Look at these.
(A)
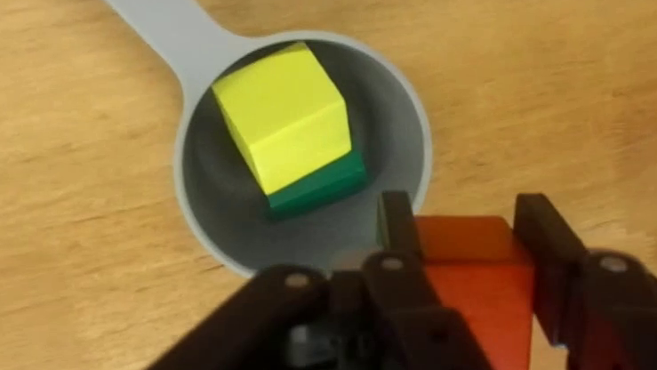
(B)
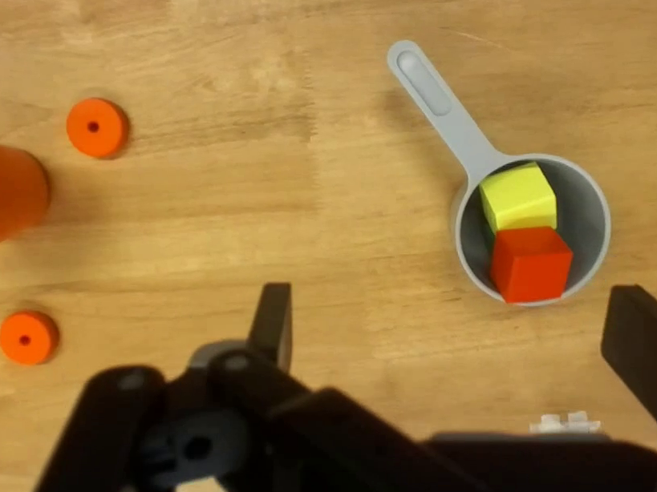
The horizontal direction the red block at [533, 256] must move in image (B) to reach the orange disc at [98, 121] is left.
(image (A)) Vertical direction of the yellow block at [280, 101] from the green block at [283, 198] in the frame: up
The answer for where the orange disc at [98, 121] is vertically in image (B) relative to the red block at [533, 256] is up.
